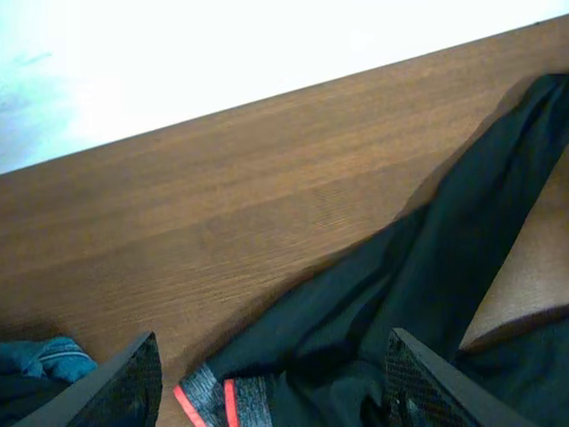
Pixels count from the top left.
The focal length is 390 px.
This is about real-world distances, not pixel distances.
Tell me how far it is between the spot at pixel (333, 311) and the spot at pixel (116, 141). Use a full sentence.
The 3D distance between the spot at pixel (333, 311) and the spot at pixel (116, 141) comes to 369 mm.

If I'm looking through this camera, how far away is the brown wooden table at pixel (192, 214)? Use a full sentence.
The distance from the camera to the brown wooden table at pixel (192, 214) is 497 mm.

